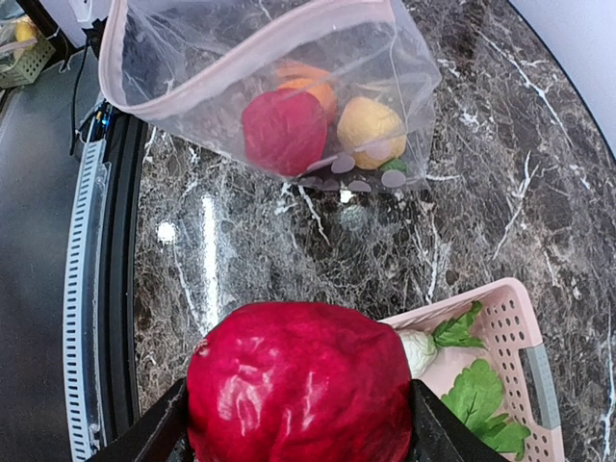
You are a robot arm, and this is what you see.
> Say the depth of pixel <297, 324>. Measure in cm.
8.2 cm
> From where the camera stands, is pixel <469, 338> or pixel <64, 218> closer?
pixel <469, 338>
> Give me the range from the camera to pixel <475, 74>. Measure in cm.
41.2 cm
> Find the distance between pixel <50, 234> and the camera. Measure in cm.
41.5 cm
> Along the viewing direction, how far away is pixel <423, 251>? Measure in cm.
33.8 cm
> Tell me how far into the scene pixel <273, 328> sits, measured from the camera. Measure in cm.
8.1 cm
